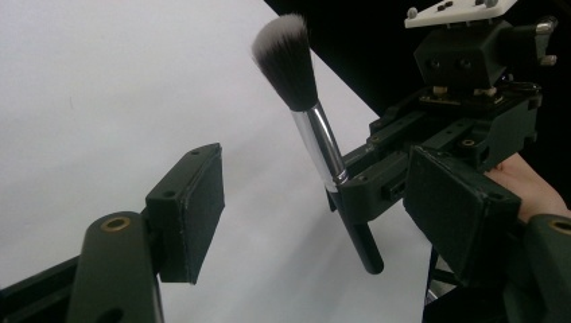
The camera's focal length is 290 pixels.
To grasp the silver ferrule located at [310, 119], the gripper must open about 13 mm.
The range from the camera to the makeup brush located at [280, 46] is 106 mm.
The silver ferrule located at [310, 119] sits 123 mm from the camera.
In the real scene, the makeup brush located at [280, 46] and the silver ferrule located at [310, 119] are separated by 32 mm, point to point.
